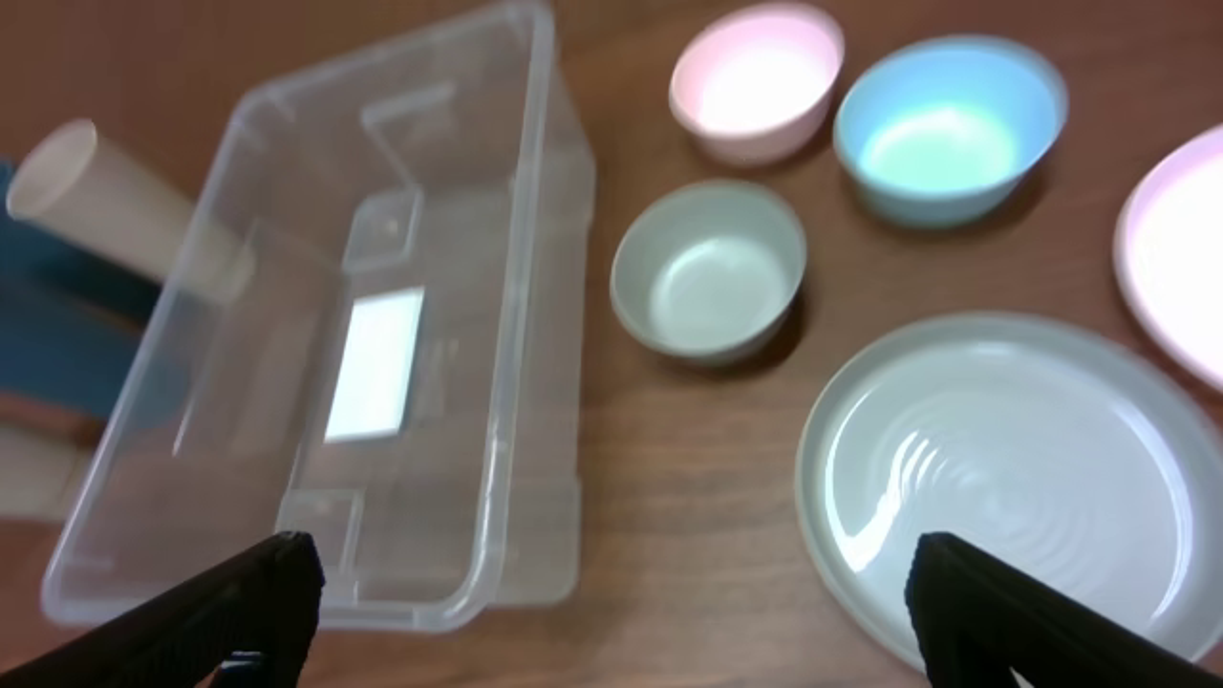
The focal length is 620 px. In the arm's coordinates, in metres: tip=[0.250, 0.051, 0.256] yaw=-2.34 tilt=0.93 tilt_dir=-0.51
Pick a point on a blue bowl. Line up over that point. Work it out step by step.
Blue bowl: at (952, 111)
Spot straight below the gripper: (776, 625)
Offset right in the picture ≈ 0.151 m
Offset up in the picture ≈ 0.312 m
Picture right, in the arm's axes = (cos(yaw), sin(yaw)) = (cos(-2.34), sin(-2.34)) = (-0.696, -0.718)
Picture up, in the arm's axes = (-sin(yaw), cos(yaw)) = (0.718, -0.696)
Move = offset right × picture right + offset up × picture up = 0.151 × (-0.696, -0.718) + 0.312 × (0.718, -0.696) = (0.119, -0.326) m
Goal = tip + move = (0.250, 0.051) + (0.119, -0.326) = (0.369, -0.275) m
Distance to move = √(0.119² + (-0.326)²) = 0.347 m
Lined up already (within 0.02 m)? 0.347 ≥ 0.02, so no
